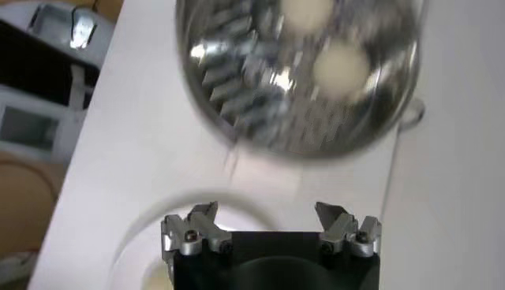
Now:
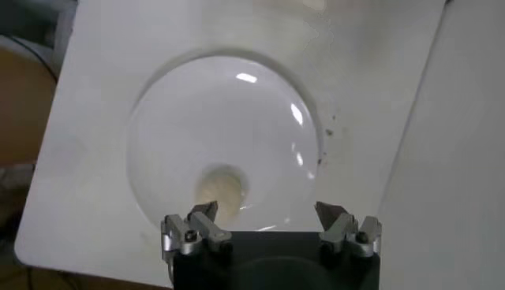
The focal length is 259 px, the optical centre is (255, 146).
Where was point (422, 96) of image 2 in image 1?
[392, 200]
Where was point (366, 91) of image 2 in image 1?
[339, 201]
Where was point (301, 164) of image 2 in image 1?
hidden
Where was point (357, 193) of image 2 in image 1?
out of view
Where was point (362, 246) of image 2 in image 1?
on the gripper
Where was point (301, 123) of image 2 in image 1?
hidden
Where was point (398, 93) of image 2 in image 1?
[370, 199]
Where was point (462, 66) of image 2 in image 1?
[421, 181]
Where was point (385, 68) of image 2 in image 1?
[354, 178]
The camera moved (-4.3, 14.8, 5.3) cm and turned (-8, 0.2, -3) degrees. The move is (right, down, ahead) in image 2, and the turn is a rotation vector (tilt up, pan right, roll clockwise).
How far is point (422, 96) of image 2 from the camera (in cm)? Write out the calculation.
Same point in image 1: (392, 200)
Lens distortion: small
Without the rotation = (392, 200) rotated by (8, -0.2, 3) degrees = (386, 170)
Shift in y = 170 - 96 = 74 px
Pixels from centre = 170 - 146 = 24 px
Depth = (focal length * move down - pixels from centre * move ahead) / shift = (259 * 14.8 - 24 * 5.3) / 74 = (3833.2 - 127.2) / 74 = 3706 / 74 = 50.1 cm
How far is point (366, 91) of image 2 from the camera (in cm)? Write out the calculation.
Same point in image 1: (339, 201)
Lens distortion: small
Without the rotation = (339, 201) rotated by (8, -0.2, 3) degrees = (334, 168)
Shift in y = 168 - 91 = 77 px
Pixels from centre = 168 - 146 = 22 px
Depth = (focal length * move down - pixels from centre * move ahead) / shift = (259 * 14.8 - 22 * 5.3) / 77 = (3833.2 - 116.6) / 77 = 3716.6 / 77 = 48.3 cm
